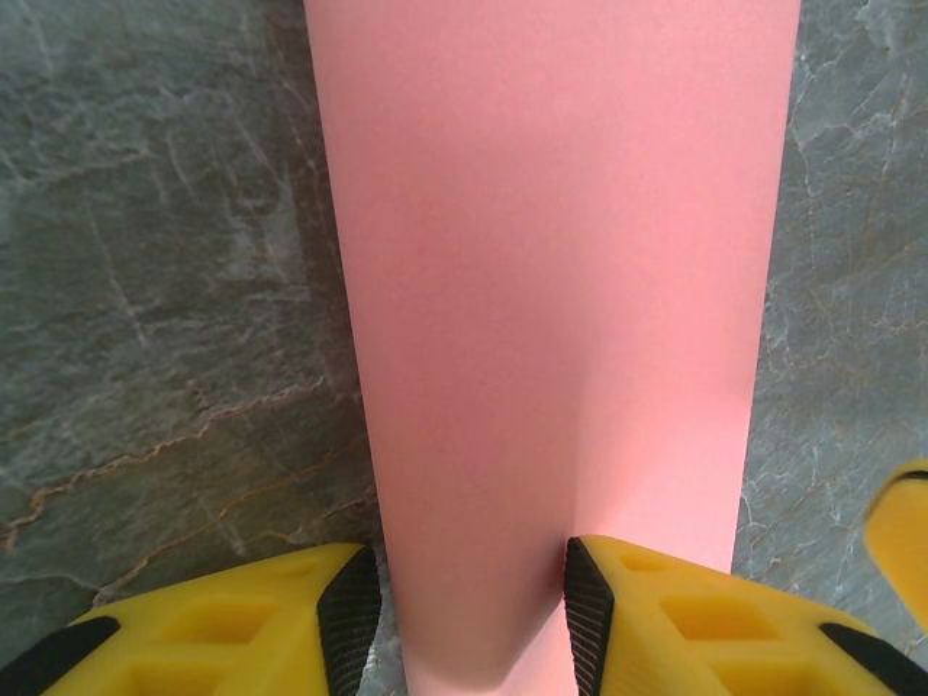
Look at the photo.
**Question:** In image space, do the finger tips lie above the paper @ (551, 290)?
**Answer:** no

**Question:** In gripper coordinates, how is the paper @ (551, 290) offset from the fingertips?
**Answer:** 1.2 cm to the right, 4.4 cm up and 0.8 cm forward

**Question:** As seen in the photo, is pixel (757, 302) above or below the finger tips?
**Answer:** above

